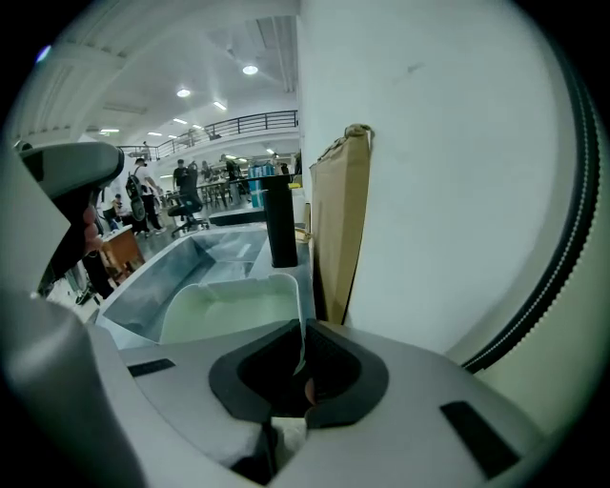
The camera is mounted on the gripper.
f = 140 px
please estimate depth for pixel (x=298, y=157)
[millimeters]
4510 millimeters
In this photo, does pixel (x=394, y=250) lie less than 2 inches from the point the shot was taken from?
no
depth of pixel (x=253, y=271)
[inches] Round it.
11 inches
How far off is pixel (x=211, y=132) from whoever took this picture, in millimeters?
4650 millimeters
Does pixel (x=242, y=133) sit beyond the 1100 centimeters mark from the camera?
no
